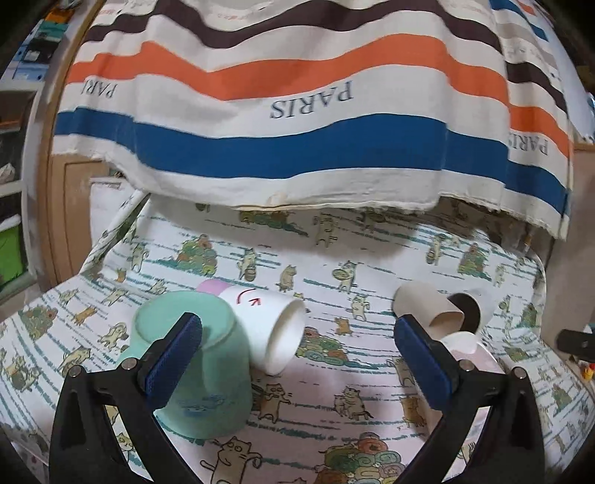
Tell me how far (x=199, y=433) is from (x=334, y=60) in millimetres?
456

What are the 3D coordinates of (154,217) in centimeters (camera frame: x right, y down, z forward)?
(-24.9, -5.4, 34.5)

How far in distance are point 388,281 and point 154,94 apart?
47.6cm

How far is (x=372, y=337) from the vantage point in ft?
0.939

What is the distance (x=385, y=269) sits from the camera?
1.158ft

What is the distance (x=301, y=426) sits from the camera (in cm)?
14.9

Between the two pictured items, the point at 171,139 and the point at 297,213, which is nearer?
the point at 171,139

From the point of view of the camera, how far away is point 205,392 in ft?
0.350

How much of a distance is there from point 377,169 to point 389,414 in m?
0.254

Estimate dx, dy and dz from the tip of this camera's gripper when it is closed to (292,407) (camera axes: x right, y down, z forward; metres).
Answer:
(-0.003, 0.105, 0.037)

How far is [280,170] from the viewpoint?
10.73 inches

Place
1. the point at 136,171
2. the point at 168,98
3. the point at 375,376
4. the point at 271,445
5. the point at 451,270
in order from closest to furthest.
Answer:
the point at 271,445, the point at 375,376, the point at 168,98, the point at 136,171, the point at 451,270

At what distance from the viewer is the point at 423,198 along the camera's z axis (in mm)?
235

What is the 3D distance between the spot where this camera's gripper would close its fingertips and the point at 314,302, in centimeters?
22.7

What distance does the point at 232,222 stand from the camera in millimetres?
355

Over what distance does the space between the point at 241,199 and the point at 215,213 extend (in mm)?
101

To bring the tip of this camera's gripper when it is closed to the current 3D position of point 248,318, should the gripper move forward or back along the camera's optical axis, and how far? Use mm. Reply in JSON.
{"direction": "forward", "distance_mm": 53}

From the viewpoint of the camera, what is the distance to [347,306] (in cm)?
35.4

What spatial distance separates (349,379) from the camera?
0.690ft

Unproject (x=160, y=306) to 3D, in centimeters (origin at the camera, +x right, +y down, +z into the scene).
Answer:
(-9.5, 4.1, 13.7)

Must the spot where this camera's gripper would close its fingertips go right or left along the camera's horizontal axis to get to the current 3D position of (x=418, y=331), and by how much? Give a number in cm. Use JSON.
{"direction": "right", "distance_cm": 5.4}

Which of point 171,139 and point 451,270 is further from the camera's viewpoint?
point 451,270

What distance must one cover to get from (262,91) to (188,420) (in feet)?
1.285

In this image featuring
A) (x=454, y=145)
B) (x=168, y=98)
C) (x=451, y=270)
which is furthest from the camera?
(x=451, y=270)

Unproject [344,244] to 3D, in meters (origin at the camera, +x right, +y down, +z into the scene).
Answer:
(0.075, -0.006, 0.352)

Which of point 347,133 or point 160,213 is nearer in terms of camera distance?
point 347,133

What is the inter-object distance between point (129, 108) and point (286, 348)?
1.497 ft
